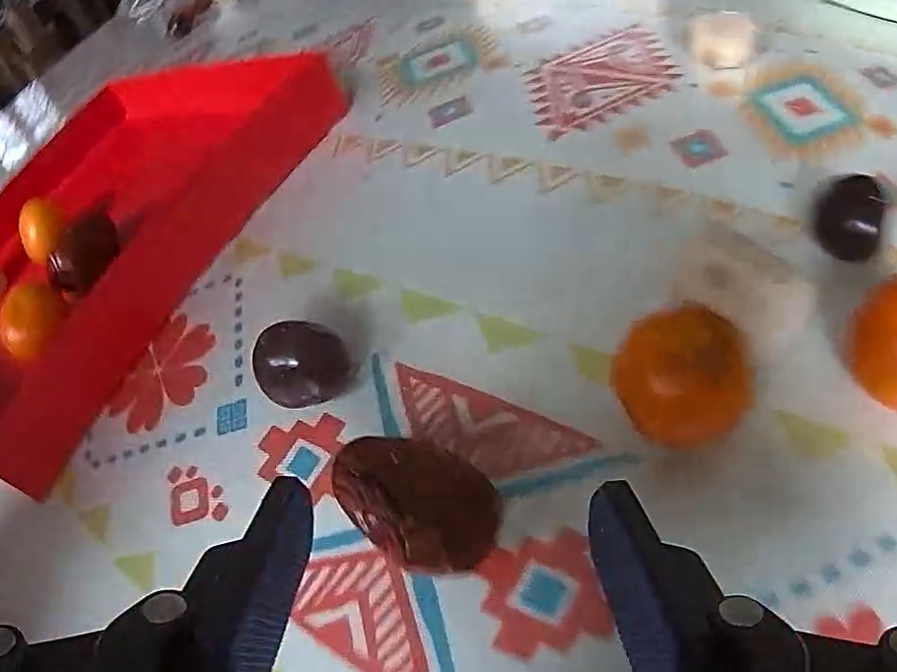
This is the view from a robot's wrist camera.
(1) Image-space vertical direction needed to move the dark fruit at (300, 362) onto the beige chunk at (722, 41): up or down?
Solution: up
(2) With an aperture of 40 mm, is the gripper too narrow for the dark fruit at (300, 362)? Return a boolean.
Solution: False
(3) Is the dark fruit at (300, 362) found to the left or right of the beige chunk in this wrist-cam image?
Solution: left
